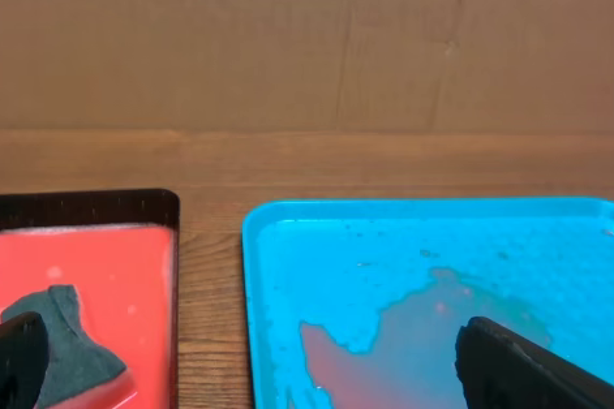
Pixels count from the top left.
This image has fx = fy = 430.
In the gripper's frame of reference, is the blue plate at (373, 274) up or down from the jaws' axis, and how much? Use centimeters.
15.1 cm down
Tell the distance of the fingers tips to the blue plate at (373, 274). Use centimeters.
28.2 cm
